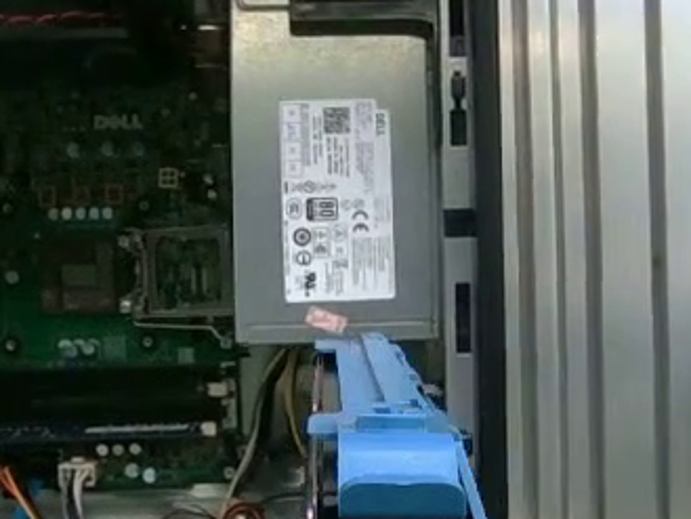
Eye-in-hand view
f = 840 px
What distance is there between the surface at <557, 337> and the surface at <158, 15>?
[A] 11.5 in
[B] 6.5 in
A
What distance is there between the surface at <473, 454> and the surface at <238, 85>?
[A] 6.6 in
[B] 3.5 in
A
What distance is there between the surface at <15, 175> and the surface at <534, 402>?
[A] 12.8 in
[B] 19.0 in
A
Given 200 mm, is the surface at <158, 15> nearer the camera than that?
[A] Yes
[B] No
B
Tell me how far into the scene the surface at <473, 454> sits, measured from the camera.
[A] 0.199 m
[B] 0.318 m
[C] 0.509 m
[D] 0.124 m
B
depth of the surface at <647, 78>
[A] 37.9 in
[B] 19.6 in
B
